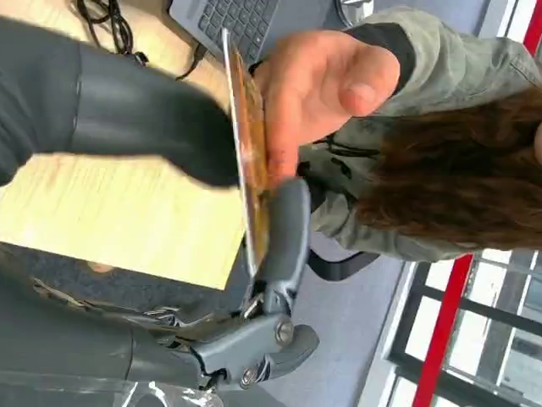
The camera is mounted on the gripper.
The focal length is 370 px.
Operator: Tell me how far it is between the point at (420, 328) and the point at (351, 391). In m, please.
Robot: 0.83
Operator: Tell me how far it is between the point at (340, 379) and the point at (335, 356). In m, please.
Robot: 0.26
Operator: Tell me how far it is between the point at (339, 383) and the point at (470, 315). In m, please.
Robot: 1.20
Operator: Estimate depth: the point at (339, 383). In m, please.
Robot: 2.62
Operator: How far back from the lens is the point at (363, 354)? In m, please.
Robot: 2.83
